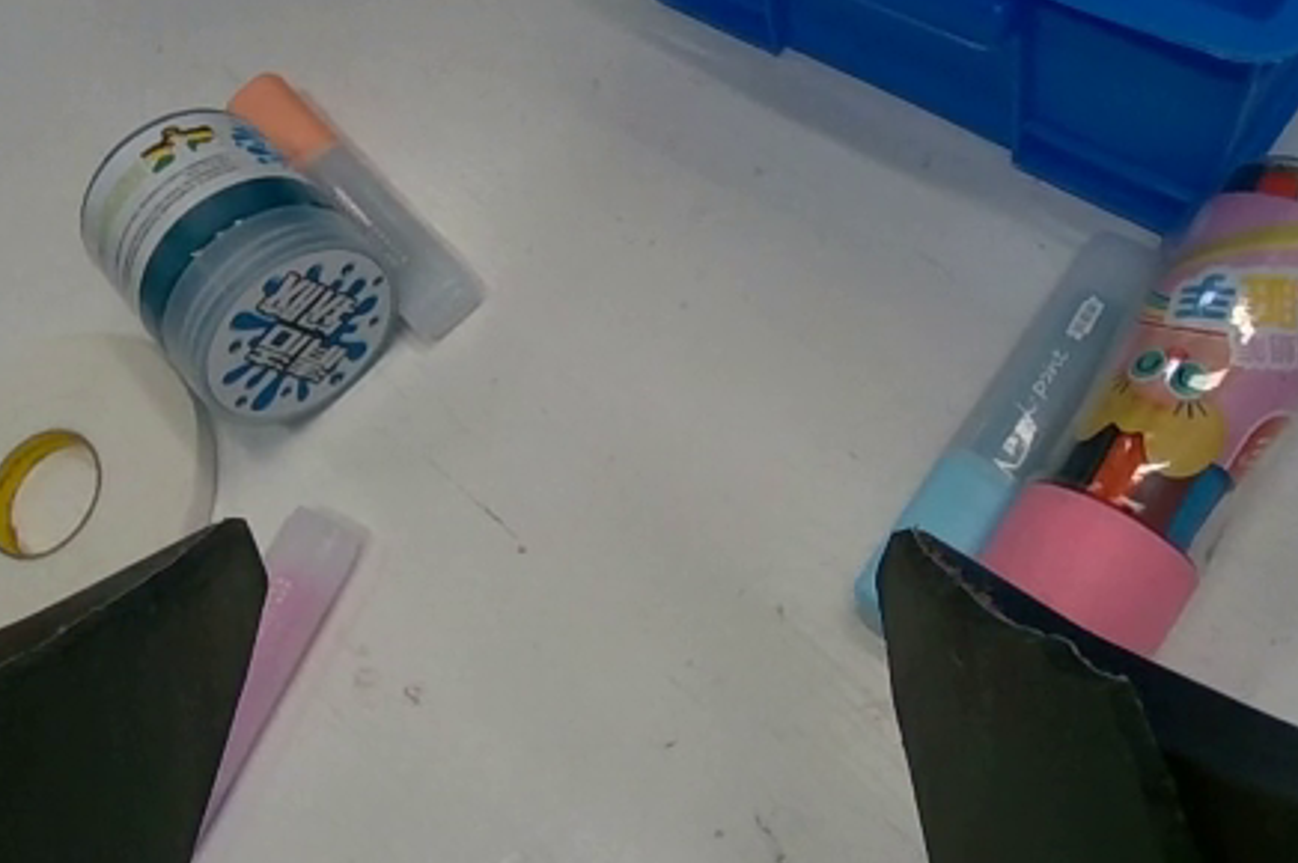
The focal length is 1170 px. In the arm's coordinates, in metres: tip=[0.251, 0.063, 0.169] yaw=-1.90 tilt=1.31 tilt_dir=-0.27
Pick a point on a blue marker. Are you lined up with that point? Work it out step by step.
Blue marker: at (1004, 444)
Where the gripper would land, going straight down: (734, 742)
Offset right in the picture ~ 0.071 m
Offset up in the picture ~ 0.065 m
Picture right, in the arm's axes = (cos(yaw), sin(yaw)) = (cos(-1.90), sin(-1.90)) = (-0.323, -0.946)
Picture up, in the arm's axes = (-sin(yaw), cos(yaw)) = (0.946, -0.323)
Move = offset right * picture right + offset up * picture up = 0.071 * (-0.323, -0.946) + 0.065 * (0.946, -0.323) = (0.039, -0.088) m
New position = tip + move = (0.251, 0.063) + (0.039, -0.088) = (0.290, -0.025) m
Length of the move = sqrt(0.039**2 + (-0.088)**2) = 0.096 m
Lined up (within 0.02 m)? 0.096 >= 0.02, so no
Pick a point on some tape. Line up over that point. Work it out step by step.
Tape: at (126, 444)
Where the gripper would land, going straight down: (734, 742)
Offset right in the picture ~ -0.184 m
Offset up in the picture ~ 0.093 m
Picture right, in the arm's axes = (cos(yaw), sin(yaw)) = (cos(-1.90), sin(-1.90)) = (-0.323, -0.946)
Picture up, in the arm's axes = (-sin(yaw), cos(yaw)) = (0.946, -0.323)
Move = offset right * picture right + offset up * picture up = -0.184 * (-0.323, -0.946) + 0.093 * (0.946, -0.323) = (0.147, 0.144) m
New position = tip + move = (0.251, 0.063) + (0.147, 0.144) = (0.398, 0.207) m
Length of the move = sqrt(0.147**2 + 0.144**2) = 0.206 m
Lined up before the move (within 0.02 m)? 0.206 >= 0.02, so no
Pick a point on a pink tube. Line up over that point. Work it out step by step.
Pink tube: at (1213, 382)
Where the gripper would land, going straight down: (734, 742)
Offset right in the picture ~ 0.112 m
Offset up in the picture ~ 0.065 m
Picture right, in the arm's axes = (cos(yaw), sin(yaw)) = (cos(-1.90), sin(-1.90)) = (-0.323, -0.946)
Picture up, in the arm's axes = (-sin(yaw), cos(yaw)) = (0.946, -0.323)
Move = offset right * picture right + offset up * picture up = 0.112 * (-0.323, -0.946) + 0.065 * (0.946, -0.323) = (0.025, -0.127) m
New position = tip + move = (0.251, 0.063) + (0.025, -0.127) = (0.276, -0.064) m
Length of the move = sqrt(0.025**2 + (-0.127)**2) = 0.129 m
Lined up before the move (within 0.02 m)? 0.129 >= 0.02, so no
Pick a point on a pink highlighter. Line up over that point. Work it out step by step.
Pink highlighter: at (296, 605)
Where the gripper would land, going straight down: (734, 742)
Offset right in the picture ~ -0.124 m
Offset up in the picture ~ 0.041 m
Picture right, in the arm's axes = (cos(yaw), sin(yaw)) = (cos(-1.90), sin(-1.90)) = (-0.323, -0.946)
Picture up, in the arm's axes = (-sin(yaw), cos(yaw)) = (0.946, -0.323)
Move = offset right * picture right + offset up * picture up = -0.124 * (-0.323, -0.946) + 0.041 * (0.946, -0.323) = (0.079, 0.104) m
New position = tip + move = (0.251, 0.063) + (0.079, 0.104) = (0.330, 0.167) m
Length of the move = sqrt(0.079**2 + 0.104**2) = 0.131 m
Lined up before the move (within 0.02 m)? 0.131 >= 0.02, so no
